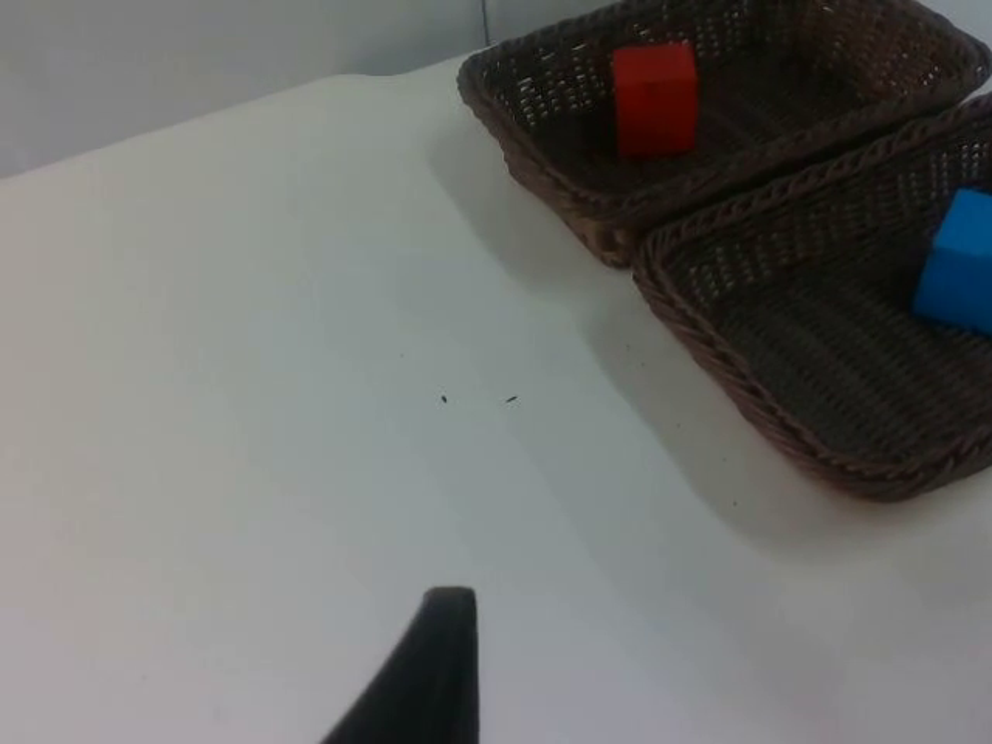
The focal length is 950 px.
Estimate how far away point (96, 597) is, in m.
0.458
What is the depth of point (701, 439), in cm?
48.9
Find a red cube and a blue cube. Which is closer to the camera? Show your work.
Red cube: pixel (651, 98), depth ≈ 58.1 cm
Blue cube: pixel (960, 264), depth ≈ 48.0 cm
Compare the depths: 48.0 < 58.1
Closer to the camera: blue cube
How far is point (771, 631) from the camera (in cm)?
41.8
